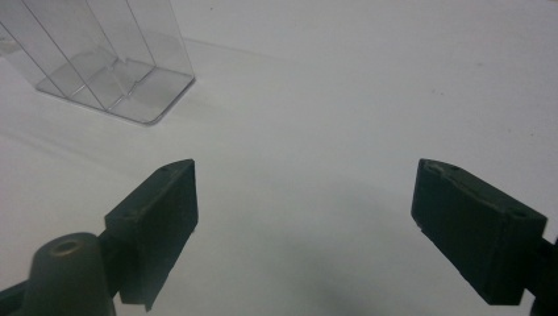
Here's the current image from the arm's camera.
Which has the larger depth value, the spot at pixel (50,174) or the spot at pixel (544,198)?
The spot at pixel (50,174)
Depth of the spot at pixel (286,42) from the viewer? Use centimeters.
Approximately 25.7 cm
distance from camera to the spot at pixel (154,127)? Use centimeters.
Approximately 20.4 cm
Checking: how far is the spot at pixel (309,55) from my camera right now? Use centimeters.
Approximately 24.2 cm
Check whether the distance from the camera to the spot at pixel (478,266) exceeds 4 cm. Return a boolean.
True
